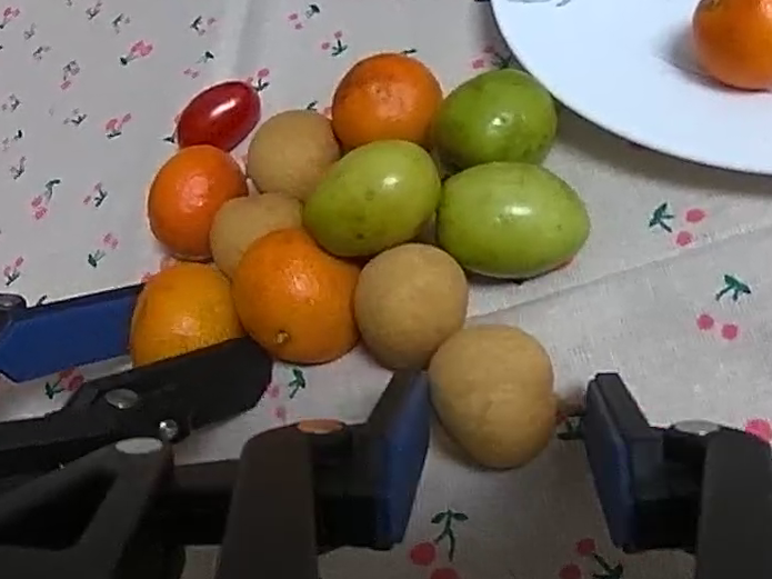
1. Looking at a see-through print of this image from the printed side, is the small round orange near (751, 18) to the right or left of the tan fruit near (412, 289)?
right
2. Suppose a toy car drives from the green fruit near (511, 218) straight to the photo's right side. Does it have to cross the middle of the photo?
no
3. After rotating the photo 90 degrees clockwise, is the small round orange near (751, 18) lower or higher than the tan fruit near (412, 289)?
lower
4. If you crop this photo from the bottom edge upward, is the small round orange near (751, 18) the last of the two to be cut away, compared with the green fruit near (511, 218)?
yes
